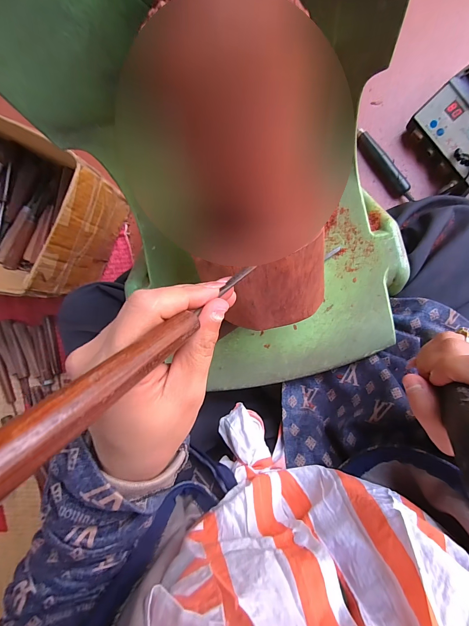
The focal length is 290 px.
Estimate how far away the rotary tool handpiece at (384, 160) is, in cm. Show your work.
Edge pixels: (358, 130), (412, 200)
True size: about 17.2 cm
Size in pixels = sqrt((412 - 358)^2 + (200 - 130)^2) = 88 px
Distance = focal length * true size / size in pixels = 290 * 17.2 / 88 = 56.7 cm
